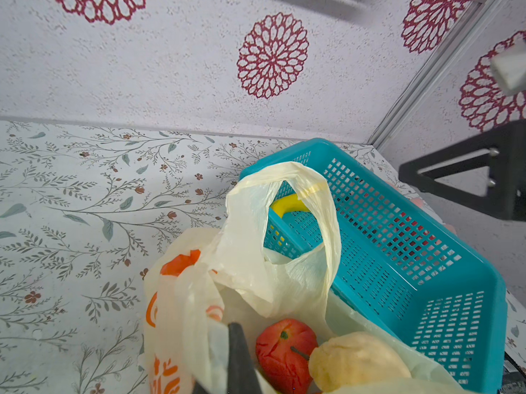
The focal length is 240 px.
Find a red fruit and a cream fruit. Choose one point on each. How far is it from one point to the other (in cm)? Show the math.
Red fruit: at (284, 348), depth ≈ 24.8 cm
Cream fruit: at (354, 363), depth ≈ 18.3 cm
Offset across the image ≈ 4.7 cm
Depth offset = 24.8 − 18.3 = 6.5 cm
Straight-line distance = √(offset across the image² + depth offset²) = √(4.7² + 6.5²) = 8.0 cm
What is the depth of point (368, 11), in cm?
52.7
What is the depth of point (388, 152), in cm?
79.9
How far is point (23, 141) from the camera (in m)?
0.42
